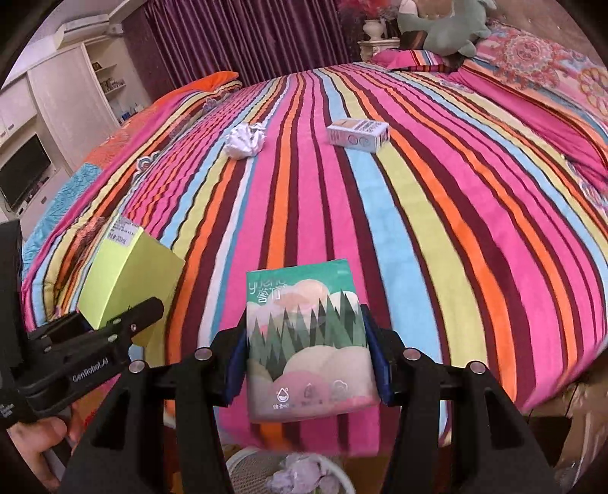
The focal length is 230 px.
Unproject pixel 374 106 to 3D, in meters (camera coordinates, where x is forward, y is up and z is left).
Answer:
(0.416, 0.309, -0.142)

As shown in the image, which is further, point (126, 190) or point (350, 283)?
point (126, 190)

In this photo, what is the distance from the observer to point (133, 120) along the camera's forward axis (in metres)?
0.639

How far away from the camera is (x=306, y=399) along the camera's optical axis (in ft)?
0.250

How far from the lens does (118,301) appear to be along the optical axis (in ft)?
0.387

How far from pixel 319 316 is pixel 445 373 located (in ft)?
0.190

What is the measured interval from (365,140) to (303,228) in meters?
0.157

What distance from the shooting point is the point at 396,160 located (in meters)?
0.264

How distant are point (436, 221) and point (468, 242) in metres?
0.037

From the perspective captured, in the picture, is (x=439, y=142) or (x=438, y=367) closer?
(x=438, y=367)

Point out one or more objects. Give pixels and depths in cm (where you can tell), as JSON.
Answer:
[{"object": "small pale carton", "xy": [358, 135], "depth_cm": 27.8}, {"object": "striped bed", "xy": [436, 228], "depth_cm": 18.6}, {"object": "white basket", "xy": [243, 466]}, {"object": "green tissue pack", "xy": [309, 342], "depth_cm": 9.0}]

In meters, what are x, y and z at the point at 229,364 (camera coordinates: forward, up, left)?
(0.072, -0.040, 0.028)

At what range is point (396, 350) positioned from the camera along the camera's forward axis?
7.9cm

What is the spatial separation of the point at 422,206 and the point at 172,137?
839 millimetres

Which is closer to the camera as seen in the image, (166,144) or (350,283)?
(350,283)

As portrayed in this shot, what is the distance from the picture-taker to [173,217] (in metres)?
0.315

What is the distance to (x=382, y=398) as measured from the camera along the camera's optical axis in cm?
6.8

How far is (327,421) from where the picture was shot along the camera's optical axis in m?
0.123
